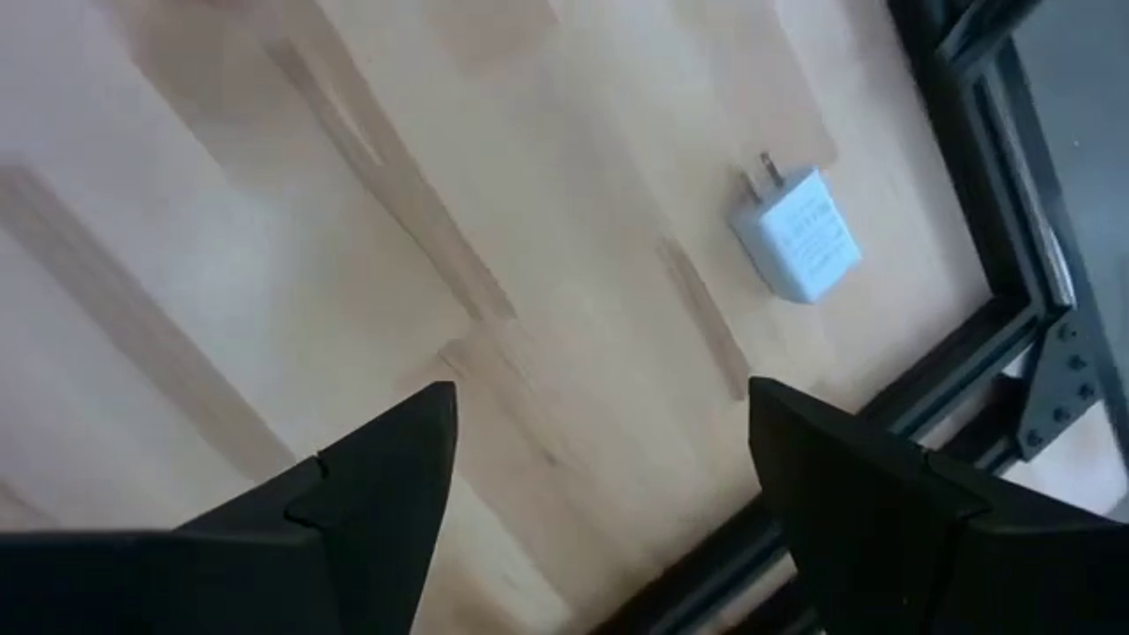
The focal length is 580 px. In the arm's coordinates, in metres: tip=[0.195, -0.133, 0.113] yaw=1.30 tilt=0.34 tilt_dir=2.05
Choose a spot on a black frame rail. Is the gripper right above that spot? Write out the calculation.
Black frame rail: at (1036, 318)
Spot straight below the gripper: (507, 318)
Gap right in the picture ~ 0.274 m
Gap up in the picture ~ -0.008 m
Picture right, in the arm's axes = (cos(yaw), sin(yaw)) = (cos(1.30), sin(1.30)) = (0.267, 0.964)
Picture up, in the arm's axes = (-sin(yaw), cos(yaw)) = (-0.964, 0.267)
Move = gap right * picture right + gap up * picture up = 0.274 * (0.267, 0.964) + (-0.008) * (-0.964, 0.267) = (0.081, 0.262) m
Goal = tip + move = (0.195, -0.133) + (0.081, 0.262) = (0.276, 0.129) m
Length of the move = sqrt(0.081**2 + 0.262**2) = 0.274 m
Lined up (within 0.02 m)? 0.274 >= 0.02, so no
